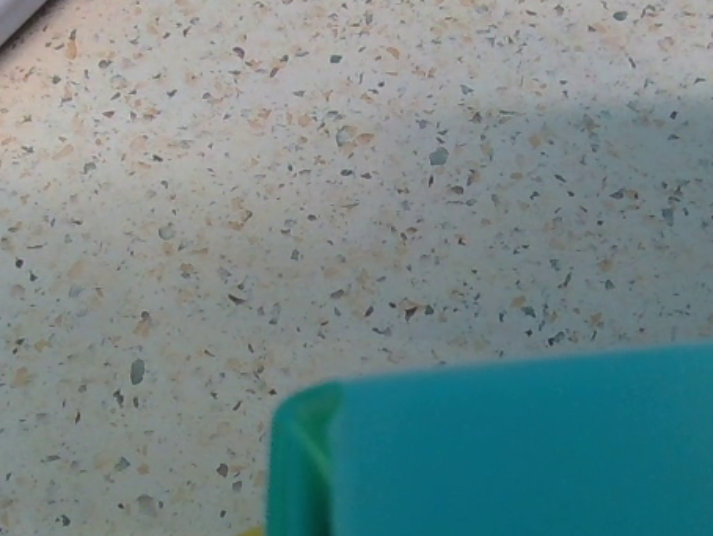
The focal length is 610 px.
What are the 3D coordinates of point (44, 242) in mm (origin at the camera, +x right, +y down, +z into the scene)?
(-75, -6, 148)

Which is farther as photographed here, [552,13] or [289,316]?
[552,13]

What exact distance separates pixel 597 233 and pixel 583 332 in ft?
0.079

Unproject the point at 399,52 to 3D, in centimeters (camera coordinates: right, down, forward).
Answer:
(1.1, -5.5, 16.1)

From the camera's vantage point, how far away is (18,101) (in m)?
0.164

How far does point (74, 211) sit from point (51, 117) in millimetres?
29

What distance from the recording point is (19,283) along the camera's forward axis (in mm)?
145

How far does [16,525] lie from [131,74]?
11.2cm

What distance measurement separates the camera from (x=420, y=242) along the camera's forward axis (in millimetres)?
141

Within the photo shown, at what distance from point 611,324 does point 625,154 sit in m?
0.043

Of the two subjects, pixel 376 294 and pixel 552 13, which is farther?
pixel 552 13

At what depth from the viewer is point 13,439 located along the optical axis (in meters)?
0.131

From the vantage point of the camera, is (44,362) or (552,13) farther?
(552,13)

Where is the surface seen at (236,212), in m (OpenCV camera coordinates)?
(-0.028, -0.013, 0.147)

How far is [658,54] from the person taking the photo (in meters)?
0.155

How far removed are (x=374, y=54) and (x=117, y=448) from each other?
0.113 m

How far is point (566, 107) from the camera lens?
0.496 ft

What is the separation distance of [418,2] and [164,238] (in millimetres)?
91

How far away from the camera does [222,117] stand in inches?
6.20

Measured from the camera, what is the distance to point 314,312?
137 mm

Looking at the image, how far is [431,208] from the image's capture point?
0.473 feet
